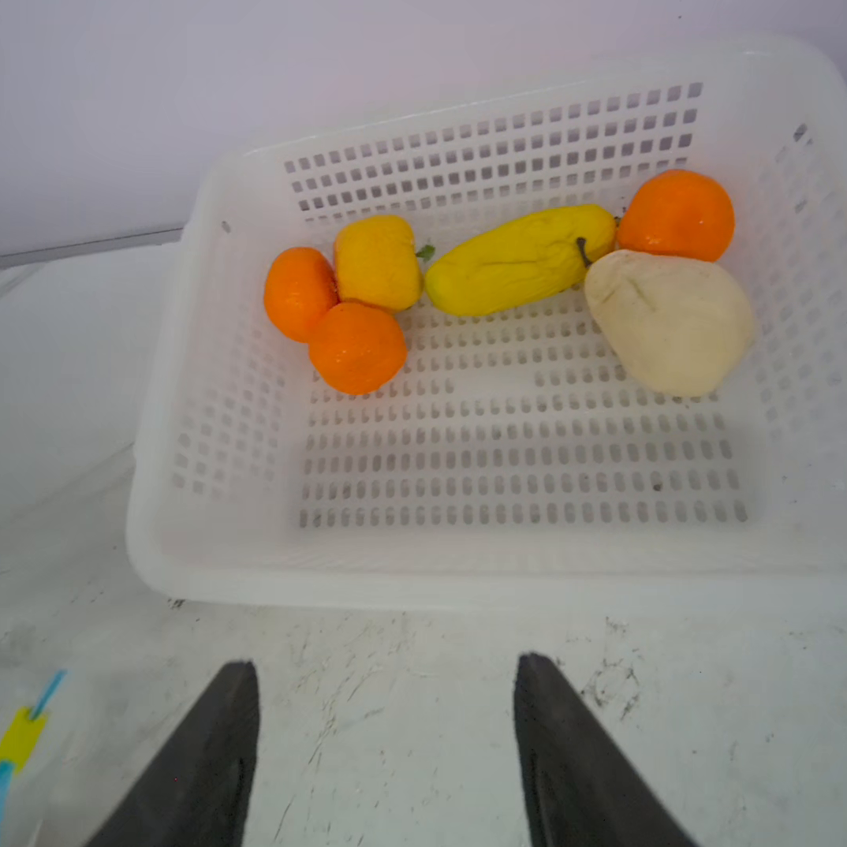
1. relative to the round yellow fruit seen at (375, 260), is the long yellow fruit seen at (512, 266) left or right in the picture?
right
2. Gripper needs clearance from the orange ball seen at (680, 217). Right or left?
left
